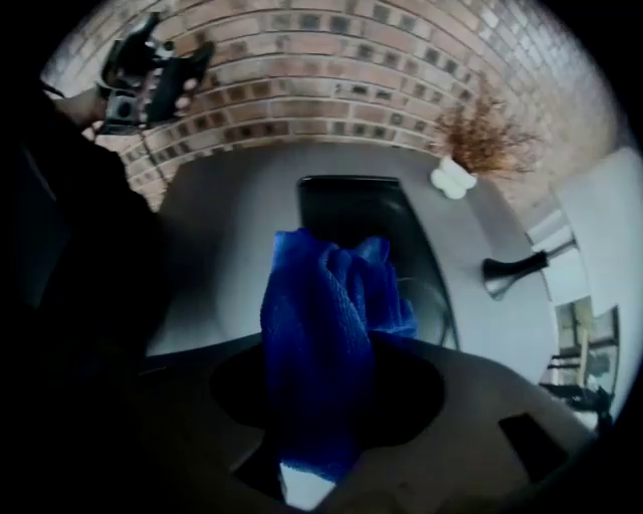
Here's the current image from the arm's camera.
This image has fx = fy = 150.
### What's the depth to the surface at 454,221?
~11.1 inches

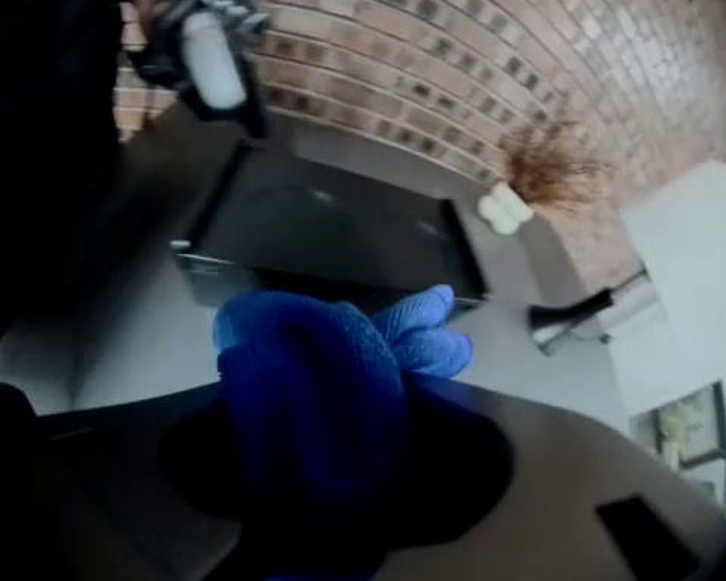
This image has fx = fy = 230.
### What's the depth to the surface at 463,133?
~21.3 inches

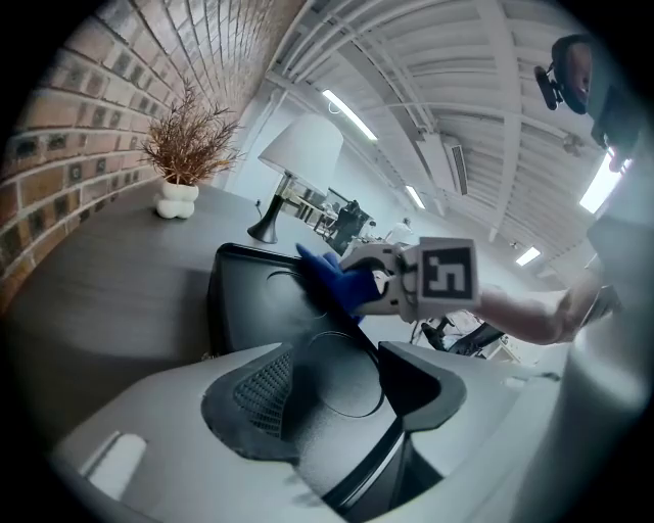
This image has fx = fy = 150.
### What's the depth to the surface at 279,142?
~11.8 inches

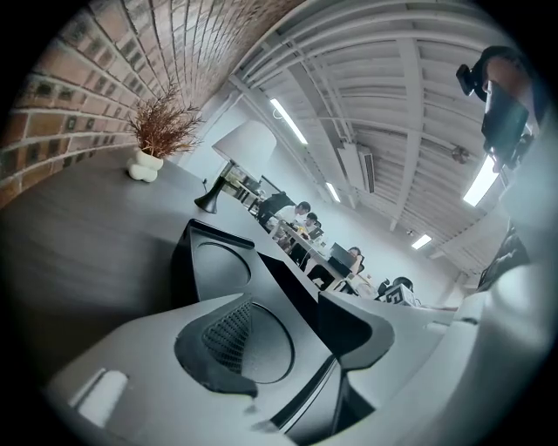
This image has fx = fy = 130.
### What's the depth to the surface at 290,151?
~136.9 inches

